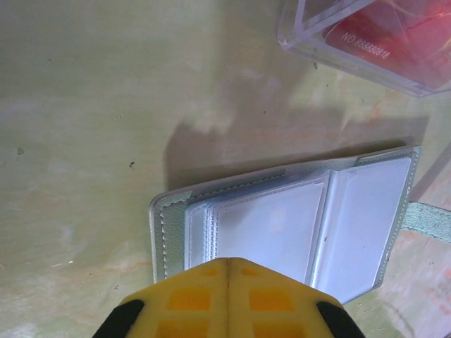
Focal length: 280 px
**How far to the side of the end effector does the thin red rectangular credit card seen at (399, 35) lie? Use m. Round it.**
Roughly 0.06 meters to the right.

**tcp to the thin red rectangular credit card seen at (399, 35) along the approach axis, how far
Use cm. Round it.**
About 4 centimeters along the axis.

